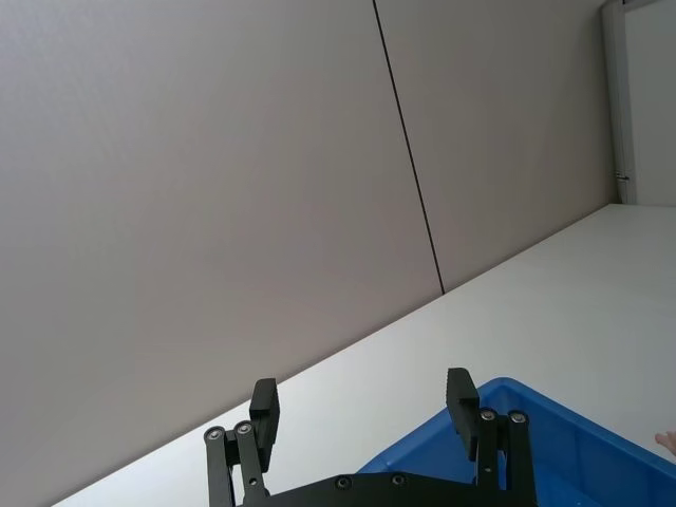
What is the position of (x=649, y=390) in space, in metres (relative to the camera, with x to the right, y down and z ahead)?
(0.274, 0.127, 0.365)

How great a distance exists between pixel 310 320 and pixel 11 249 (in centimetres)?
32.4

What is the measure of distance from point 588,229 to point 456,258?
26.7 centimetres

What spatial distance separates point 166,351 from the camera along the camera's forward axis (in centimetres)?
45.9

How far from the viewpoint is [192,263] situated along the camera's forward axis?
0.461 meters

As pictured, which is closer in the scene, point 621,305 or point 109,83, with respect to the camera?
point 109,83

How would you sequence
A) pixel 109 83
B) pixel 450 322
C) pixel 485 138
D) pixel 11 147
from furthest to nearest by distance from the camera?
pixel 485 138, pixel 450 322, pixel 109 83, pixel 11 147

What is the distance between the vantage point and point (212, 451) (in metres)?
0.143

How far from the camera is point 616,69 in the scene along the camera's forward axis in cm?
69.5

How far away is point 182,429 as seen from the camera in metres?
0.481

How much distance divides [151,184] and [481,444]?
410 millimetres

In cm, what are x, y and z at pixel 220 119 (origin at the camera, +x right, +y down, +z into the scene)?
(-13.3, -14.2, 46.3)

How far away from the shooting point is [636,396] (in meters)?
0.363

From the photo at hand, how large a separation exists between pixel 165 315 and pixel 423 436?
0.994 feet

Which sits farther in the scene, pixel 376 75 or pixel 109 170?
pixel 376 75

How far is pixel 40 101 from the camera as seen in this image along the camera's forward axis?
38.9 cm

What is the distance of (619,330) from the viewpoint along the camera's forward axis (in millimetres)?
454

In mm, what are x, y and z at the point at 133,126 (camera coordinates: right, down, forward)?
(-212, -124, 426)

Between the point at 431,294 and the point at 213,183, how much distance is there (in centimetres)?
35.6

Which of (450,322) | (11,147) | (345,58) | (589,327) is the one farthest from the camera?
(450,322)

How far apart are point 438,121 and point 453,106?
0.114ft

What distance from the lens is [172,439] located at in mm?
477
